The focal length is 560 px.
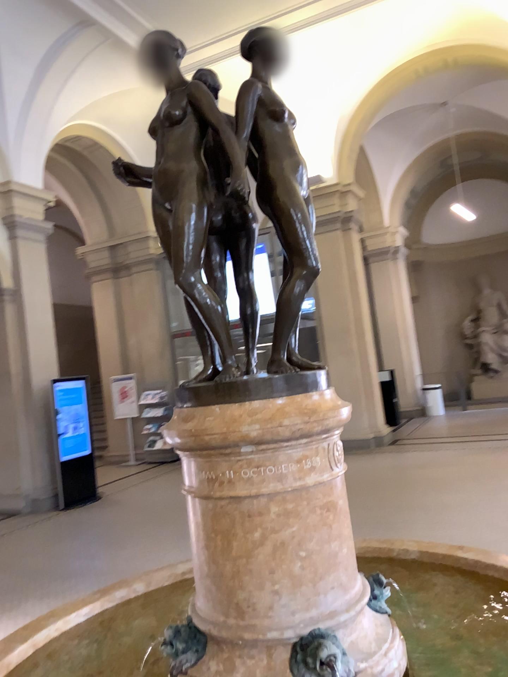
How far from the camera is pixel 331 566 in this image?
141cm

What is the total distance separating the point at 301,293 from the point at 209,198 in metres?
0.37

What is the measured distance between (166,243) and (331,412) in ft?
2.01

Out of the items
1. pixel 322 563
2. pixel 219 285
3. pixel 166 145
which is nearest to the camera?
pixel 322 563

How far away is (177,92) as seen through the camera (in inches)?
59.6

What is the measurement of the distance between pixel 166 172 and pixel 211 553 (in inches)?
39.1

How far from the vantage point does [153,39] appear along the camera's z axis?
1517mm

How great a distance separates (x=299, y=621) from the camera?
1.35 m

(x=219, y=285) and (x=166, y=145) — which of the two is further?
(x=219, y=285)

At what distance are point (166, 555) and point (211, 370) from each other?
1347 mm

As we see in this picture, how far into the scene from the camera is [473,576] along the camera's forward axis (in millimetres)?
2072

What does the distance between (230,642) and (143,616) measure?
2.97 ft

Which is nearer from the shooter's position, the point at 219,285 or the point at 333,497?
the point at 333,497

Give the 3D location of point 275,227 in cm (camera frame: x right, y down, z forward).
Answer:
(5, -29, 150)

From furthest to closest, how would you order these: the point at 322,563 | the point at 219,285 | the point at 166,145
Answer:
1. the point at 219,285
2. the point at 166,145
3. the point at 322,563

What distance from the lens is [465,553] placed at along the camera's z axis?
2072 mm

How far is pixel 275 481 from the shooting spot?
1.38 meters

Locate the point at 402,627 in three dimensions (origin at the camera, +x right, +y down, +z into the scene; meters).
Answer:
(0.47, 0.93, 1.81)

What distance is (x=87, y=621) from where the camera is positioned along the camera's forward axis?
2.06 meters

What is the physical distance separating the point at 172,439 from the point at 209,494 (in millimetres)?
180

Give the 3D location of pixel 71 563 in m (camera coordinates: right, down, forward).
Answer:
(-0.79, 0.98, 2.42)

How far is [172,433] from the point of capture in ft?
4.87
